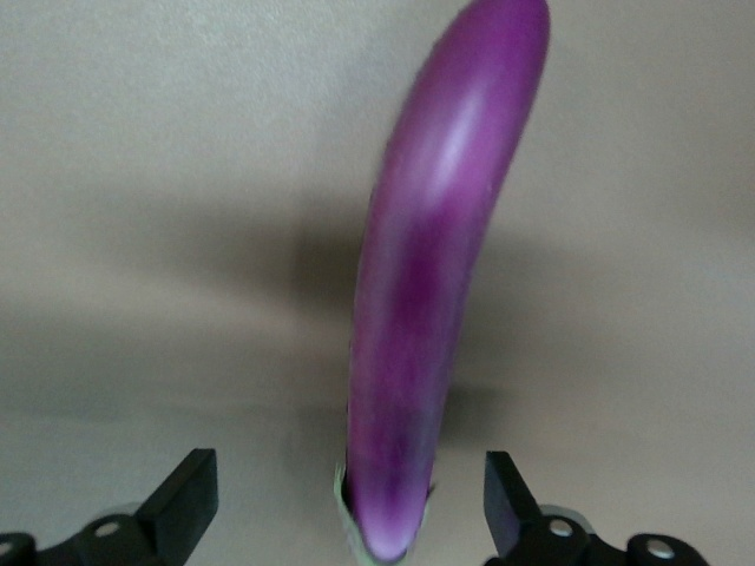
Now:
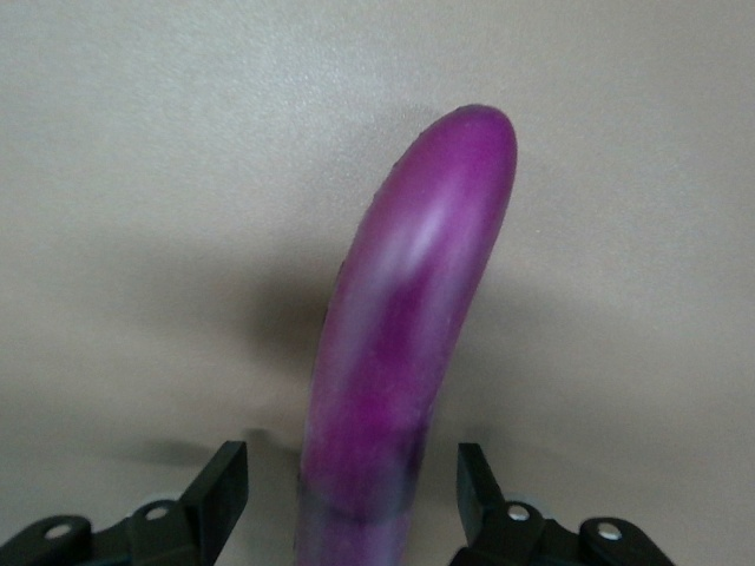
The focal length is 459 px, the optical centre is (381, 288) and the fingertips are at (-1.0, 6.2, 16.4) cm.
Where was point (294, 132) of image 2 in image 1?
[309, 42]
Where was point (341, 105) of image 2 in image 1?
[358, 4]
